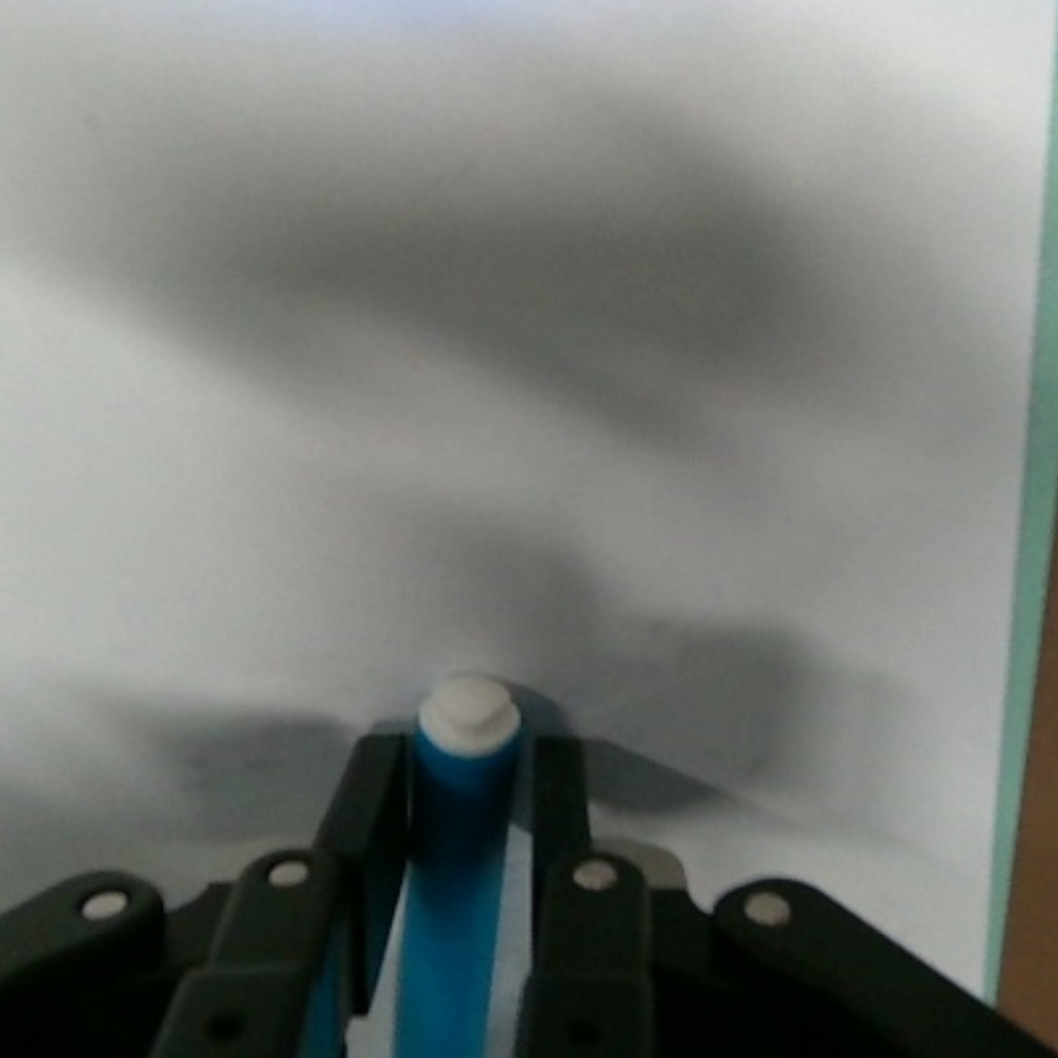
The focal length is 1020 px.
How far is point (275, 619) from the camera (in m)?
0.158
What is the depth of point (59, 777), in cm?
16.9
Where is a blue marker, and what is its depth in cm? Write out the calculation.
Location: (459, 877)
Edges: (408, 866), (503, 873)
Apparent size = √((503 − 408)² + (873 − 866)²) = 95 px
Actual size ≈ 1.4 cm
Distance = focal length × actual size / apparent size = 1020 × 1.4 / 95 = 15.0 cm
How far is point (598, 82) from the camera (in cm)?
13.2
